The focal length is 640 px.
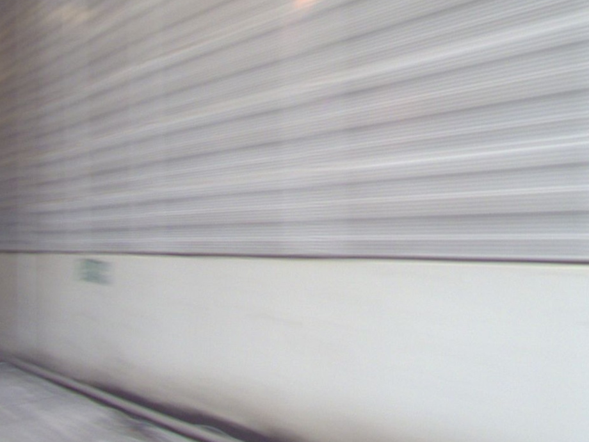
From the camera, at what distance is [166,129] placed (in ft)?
16.7

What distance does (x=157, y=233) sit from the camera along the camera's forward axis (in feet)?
17.3

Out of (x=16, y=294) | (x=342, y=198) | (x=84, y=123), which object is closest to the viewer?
(x=342, y=198)

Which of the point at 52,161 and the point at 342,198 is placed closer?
the point at 342,198

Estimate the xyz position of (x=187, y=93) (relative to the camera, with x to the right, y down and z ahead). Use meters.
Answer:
(-0.77, -0.92, 4.88)

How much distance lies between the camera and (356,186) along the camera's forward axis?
3.53 m

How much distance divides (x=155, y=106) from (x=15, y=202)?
346 centimetres

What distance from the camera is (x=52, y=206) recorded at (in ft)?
22.7

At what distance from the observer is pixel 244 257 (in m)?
4.33

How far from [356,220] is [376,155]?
1.23 feet

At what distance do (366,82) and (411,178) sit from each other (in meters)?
0.62

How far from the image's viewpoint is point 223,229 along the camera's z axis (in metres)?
4.54

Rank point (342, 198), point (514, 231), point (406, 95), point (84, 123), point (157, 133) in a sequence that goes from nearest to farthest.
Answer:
point (514, 231) → point (406, 95) → point (342, 198) → point (157, 133) → point (84, 123)

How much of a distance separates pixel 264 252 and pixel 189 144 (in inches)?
45.6

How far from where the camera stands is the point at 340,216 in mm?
3639

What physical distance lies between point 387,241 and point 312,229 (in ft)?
2.05

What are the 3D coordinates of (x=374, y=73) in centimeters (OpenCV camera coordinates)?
(44, -78, 343)

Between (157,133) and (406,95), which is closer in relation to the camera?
(406,95)

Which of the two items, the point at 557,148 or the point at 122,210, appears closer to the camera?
the point at 557,148

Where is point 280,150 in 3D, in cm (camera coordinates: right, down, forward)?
(-7, -43, 404)

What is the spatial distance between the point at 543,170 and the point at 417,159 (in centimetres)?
70

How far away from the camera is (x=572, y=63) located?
259 cm

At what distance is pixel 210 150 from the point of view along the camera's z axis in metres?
4.64
